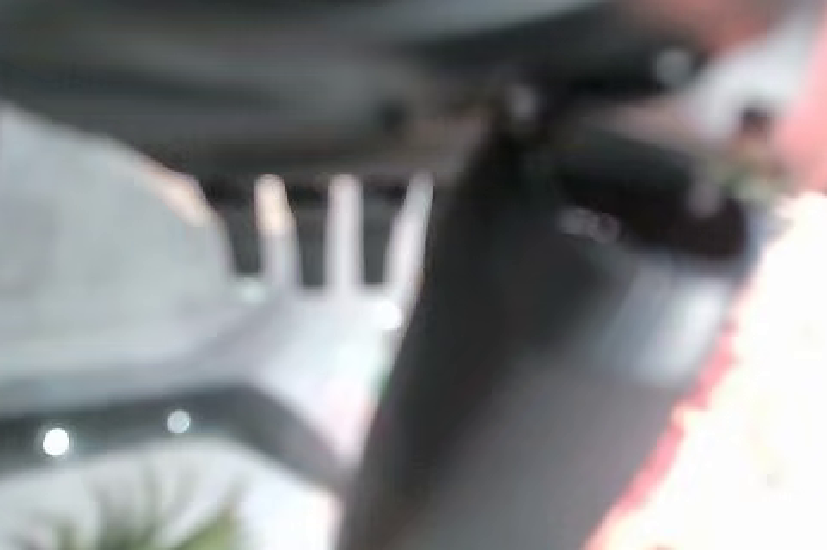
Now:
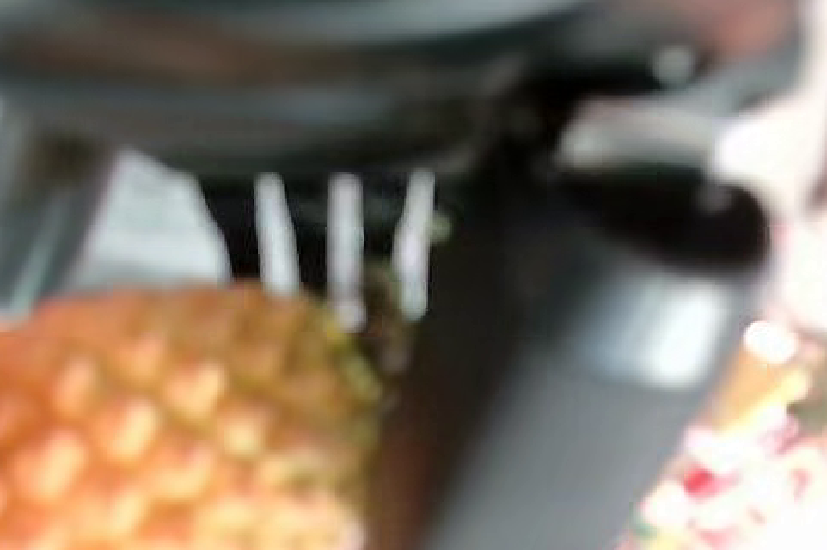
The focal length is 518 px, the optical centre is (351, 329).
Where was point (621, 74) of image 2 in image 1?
on the gripper
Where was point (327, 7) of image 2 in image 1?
moved
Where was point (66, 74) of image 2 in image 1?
on the gripper
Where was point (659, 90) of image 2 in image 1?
on the gripper
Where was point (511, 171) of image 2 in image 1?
on the gripper
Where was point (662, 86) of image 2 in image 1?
on the gripper
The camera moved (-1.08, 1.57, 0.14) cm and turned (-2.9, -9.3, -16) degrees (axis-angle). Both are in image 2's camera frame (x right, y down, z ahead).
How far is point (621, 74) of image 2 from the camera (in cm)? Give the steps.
Same point in image 1: it moves with the camera, so can't triangulate
Depth ≈ 6.9 cm
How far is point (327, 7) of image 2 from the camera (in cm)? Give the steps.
Same point in image 1: it moved, so can't triangulate
Depth ≈ 5.6 cm
